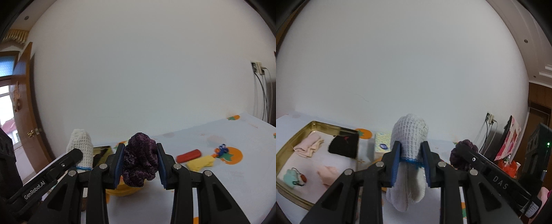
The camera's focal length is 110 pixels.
1. The dark purple velvet scrunchie seen at [140, 160] or point [65, 187], which one's closer?
point [65, 187]
2. Estimate the camera's range to point [192, 84].
approx. 423 millimeters
3. Q: distance between point [65, 187] and the round yellow tin seen at [124, 189]?
approx. 169 millimeters
